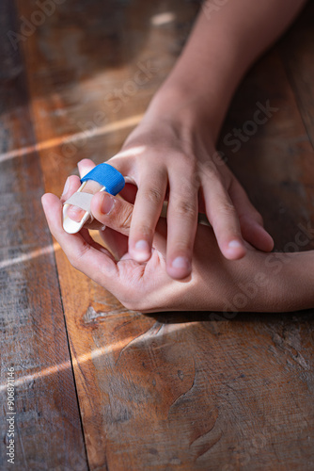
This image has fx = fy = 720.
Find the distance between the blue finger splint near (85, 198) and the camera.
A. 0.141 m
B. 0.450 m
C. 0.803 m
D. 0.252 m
B

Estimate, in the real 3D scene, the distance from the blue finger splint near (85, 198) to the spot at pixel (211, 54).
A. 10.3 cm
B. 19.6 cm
B

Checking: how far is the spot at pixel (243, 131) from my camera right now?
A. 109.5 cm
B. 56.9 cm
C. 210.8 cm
B

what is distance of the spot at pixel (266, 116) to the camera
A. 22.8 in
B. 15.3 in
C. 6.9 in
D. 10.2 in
A

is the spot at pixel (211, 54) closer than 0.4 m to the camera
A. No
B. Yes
A

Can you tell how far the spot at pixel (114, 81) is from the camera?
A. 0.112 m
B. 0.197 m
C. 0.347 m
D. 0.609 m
D

